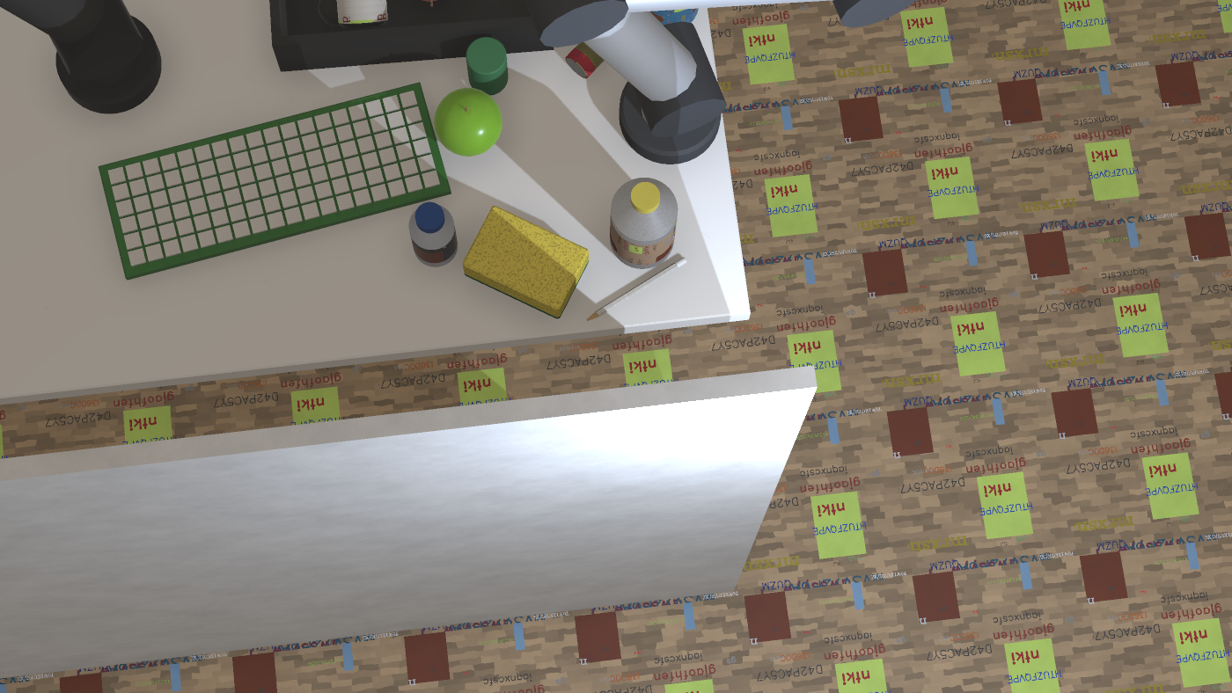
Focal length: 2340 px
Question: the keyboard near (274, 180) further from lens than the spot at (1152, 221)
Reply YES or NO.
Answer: NO

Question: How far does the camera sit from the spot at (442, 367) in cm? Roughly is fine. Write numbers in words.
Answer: three hundred thirty-two centimetres

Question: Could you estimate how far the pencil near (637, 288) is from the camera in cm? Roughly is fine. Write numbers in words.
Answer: two hundred fifty centimetres

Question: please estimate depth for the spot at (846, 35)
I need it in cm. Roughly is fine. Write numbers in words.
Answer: three hundred forty-six centimetres

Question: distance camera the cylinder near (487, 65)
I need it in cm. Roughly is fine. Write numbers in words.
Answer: two hundred fifty centimetres

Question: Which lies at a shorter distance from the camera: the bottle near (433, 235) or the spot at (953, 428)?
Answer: the bottle near (433, 235)

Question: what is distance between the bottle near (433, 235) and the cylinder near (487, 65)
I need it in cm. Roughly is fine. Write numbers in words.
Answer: twenty-one centimetres

